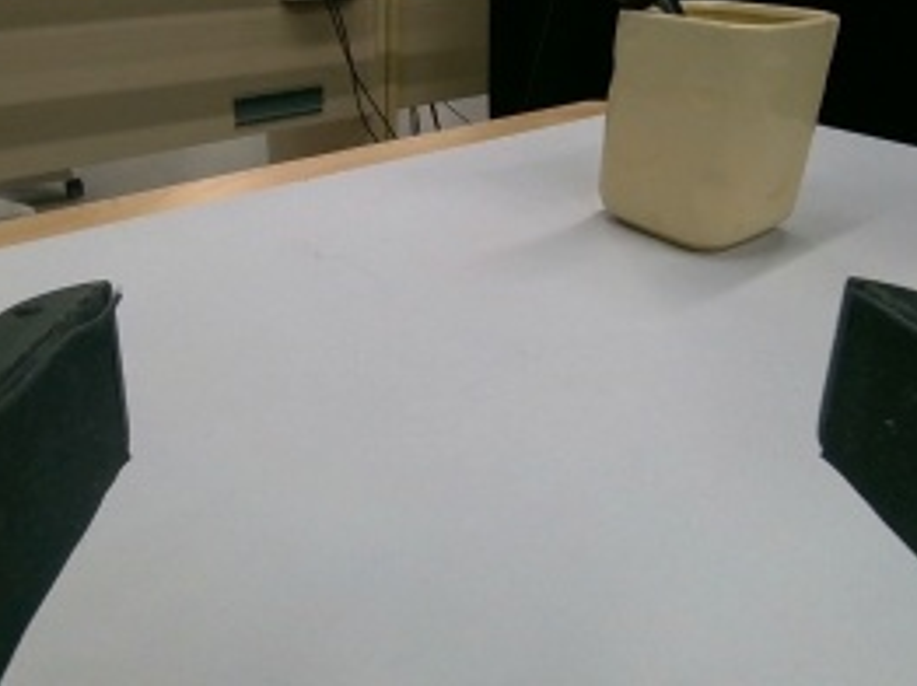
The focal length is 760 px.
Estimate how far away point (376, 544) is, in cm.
20.7
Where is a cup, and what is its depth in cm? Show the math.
Pixel: (719, 64)
Edge pixels: (607, 110), (808, 135)
Apparent size = sqrt((808 - 607)^2 + (135 - 110)^2) = 203 px
Real size: about 9.5 cm
Distance = focal length * real size / apparent size = 760 * 9.5 / 203 = 35.6 cm
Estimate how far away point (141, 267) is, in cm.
36.1
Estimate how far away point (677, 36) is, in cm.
34.5
